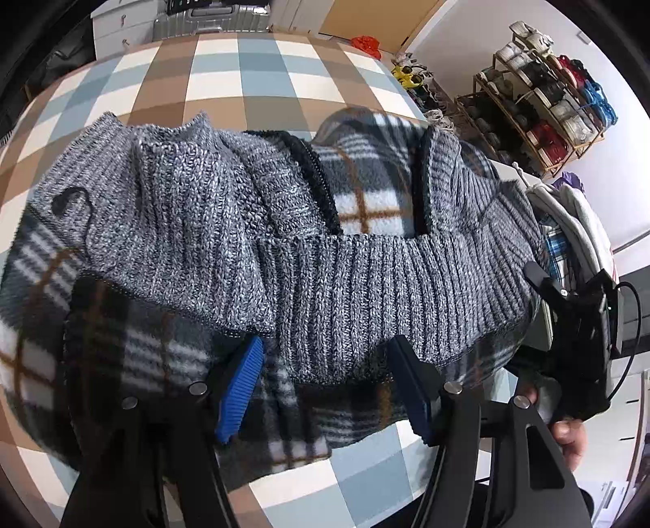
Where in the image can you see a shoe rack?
(540,106)

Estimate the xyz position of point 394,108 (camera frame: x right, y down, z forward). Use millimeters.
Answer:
(104, -244, 293)

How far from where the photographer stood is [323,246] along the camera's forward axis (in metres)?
0.112

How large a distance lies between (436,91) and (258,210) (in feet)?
6.393

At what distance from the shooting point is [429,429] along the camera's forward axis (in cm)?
6.4

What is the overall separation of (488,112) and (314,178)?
1.664 m

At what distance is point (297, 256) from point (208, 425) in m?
0.077

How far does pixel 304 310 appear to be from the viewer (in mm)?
109

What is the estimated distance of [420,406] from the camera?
0.238ft

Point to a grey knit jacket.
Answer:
[195, 211]

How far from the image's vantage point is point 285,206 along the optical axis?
11.2 centimetres

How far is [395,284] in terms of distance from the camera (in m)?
0.117

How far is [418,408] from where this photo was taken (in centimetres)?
7.4

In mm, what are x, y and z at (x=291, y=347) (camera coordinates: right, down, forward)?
(-14, 32, 110)

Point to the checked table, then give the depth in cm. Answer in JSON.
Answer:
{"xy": [252, 68], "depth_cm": 22.5}

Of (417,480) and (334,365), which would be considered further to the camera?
(417,480)

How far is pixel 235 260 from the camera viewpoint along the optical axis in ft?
0.316

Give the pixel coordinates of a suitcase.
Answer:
(202, 20)

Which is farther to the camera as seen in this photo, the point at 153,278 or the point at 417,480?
the point at 417,480

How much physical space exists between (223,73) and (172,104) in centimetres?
8.1

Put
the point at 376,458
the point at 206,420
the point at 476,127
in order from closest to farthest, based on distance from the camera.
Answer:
the point at 206,420 < the point at 376,458 < the point at 476,127
